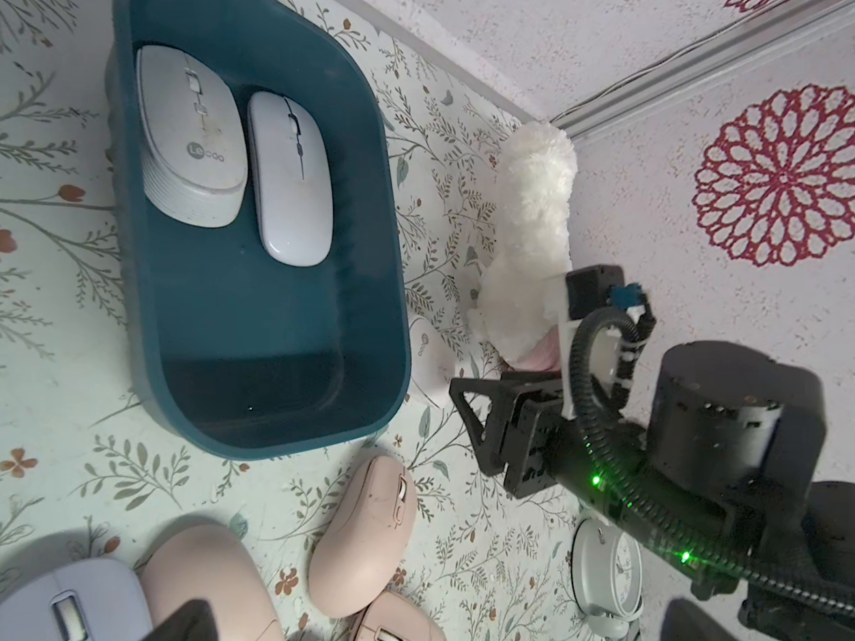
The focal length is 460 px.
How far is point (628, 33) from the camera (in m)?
0.561
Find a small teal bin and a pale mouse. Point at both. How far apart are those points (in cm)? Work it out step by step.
Small teal bin: pixel (269, 348), depth: about 30.3 cm
Pale mouse: pixel (361, 547), depth: about 30.5 cm
Offset in the image plane: about 13.8 cm
Depth offset = 30.5 - 30.3 = 0.2 cm
Distance = sqrt(offset in the image plane^2 + depth offset^2) = sqrt(13.8^2 + 0.2^2) = 13.8 cm
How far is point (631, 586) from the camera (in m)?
0.592
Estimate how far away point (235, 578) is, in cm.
24.7
